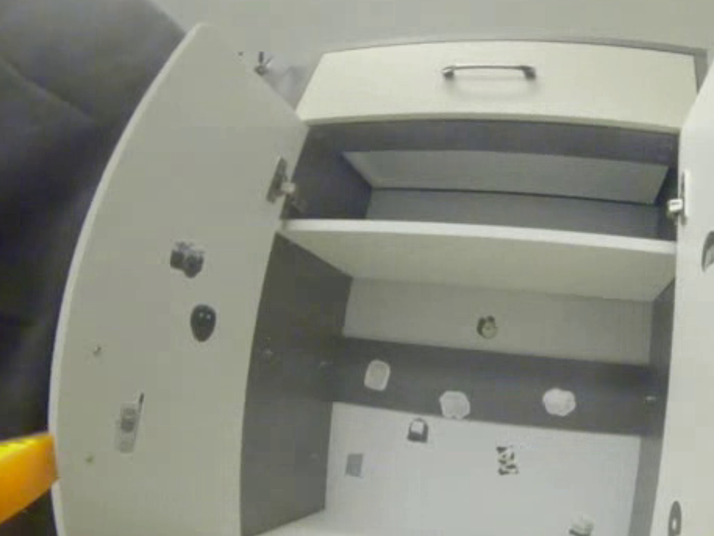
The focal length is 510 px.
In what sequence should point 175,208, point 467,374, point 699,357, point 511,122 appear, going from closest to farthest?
point 699,357 → point 175,208 → point 511,122 → point 467,374

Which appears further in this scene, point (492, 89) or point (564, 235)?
point (492, 89)

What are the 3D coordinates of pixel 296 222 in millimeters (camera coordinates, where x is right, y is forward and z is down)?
(-81, 647, -66)

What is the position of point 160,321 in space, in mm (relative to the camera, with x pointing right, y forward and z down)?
(-190, 448, 46)

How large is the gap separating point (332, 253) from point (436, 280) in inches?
7.12

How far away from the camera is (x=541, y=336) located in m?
0.719

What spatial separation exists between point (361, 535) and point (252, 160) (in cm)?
60.1

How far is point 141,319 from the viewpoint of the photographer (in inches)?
16.71

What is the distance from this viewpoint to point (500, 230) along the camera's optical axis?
53.5 centimetres

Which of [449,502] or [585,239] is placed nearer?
[585,239]

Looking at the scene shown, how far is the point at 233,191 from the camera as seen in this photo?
544mm

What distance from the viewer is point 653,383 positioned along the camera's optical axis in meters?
0.568

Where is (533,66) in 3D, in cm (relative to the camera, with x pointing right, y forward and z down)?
(19.7, 57.2, -30.2)

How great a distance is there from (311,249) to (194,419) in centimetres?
32.1

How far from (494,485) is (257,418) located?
378mm

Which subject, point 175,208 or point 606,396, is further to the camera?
point 606,396

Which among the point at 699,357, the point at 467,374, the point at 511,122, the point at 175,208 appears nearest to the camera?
the point at 699,357

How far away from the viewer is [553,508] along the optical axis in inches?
24.59

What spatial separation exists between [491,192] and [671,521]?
2.112ft

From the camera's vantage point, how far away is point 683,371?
34.5cm

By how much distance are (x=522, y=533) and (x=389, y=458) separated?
0.252 meters

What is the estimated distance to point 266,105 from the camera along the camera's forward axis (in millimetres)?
570

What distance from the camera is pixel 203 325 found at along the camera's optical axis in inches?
20.07
